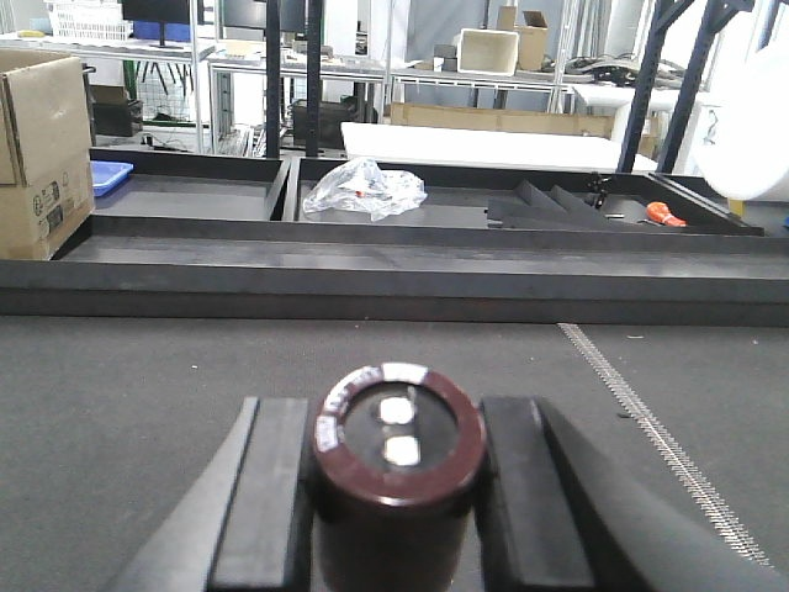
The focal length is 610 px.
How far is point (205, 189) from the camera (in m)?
1.63
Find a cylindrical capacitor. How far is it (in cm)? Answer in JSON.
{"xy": [398, 443], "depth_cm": 9.6}
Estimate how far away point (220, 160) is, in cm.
168.7
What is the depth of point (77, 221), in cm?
92.7
